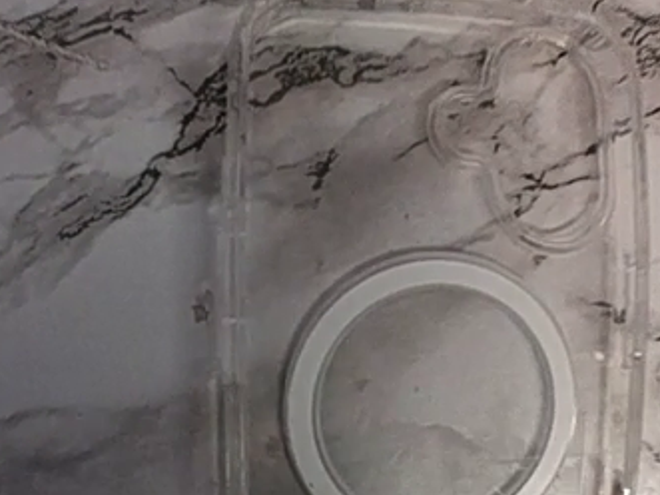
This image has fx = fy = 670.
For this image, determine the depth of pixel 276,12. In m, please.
Roughly 0.12 meters.
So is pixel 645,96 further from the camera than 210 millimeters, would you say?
No
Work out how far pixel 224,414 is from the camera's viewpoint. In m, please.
It's roughly 0.12 meters from the lens.
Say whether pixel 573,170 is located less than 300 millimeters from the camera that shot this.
Yes
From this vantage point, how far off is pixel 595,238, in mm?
Around 127 millimeters.
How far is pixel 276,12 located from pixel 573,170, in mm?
My estimate is 65 millimeters.
